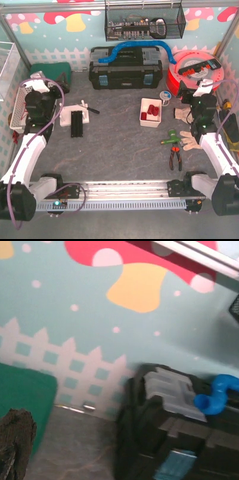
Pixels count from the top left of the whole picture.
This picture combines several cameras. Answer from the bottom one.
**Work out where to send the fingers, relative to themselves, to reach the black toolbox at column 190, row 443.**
right: 72 millimeters / down: 242 millimeters / forward: 216 millimeters

